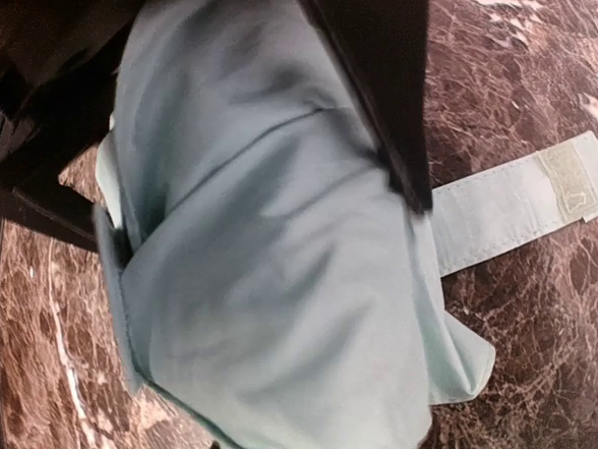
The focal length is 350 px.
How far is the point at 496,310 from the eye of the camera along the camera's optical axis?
9.9 cm

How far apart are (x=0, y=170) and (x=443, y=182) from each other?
138mm

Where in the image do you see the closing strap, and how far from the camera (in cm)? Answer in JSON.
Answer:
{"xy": [522, 199], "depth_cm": 10.6}

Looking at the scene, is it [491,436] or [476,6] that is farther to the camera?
[476,6]

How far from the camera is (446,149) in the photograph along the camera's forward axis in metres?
0.118

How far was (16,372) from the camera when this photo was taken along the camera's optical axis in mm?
138

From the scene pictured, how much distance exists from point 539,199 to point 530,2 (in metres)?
0.112

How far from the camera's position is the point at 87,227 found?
0.085 m

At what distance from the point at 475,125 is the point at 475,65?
0.103 feet

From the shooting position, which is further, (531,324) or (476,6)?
(476,6)

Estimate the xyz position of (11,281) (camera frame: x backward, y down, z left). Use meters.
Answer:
(-0.155, 0.034, 0.169)

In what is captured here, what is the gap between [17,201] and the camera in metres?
0.072

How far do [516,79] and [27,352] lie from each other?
0.271 m

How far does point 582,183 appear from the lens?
0.102 metres

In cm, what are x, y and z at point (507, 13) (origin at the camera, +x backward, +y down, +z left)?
(-12.8, -10.3, -10.3)

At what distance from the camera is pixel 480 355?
0.092m

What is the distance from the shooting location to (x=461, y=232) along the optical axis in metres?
0.109

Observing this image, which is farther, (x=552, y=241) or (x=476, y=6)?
(x=476, y=6)
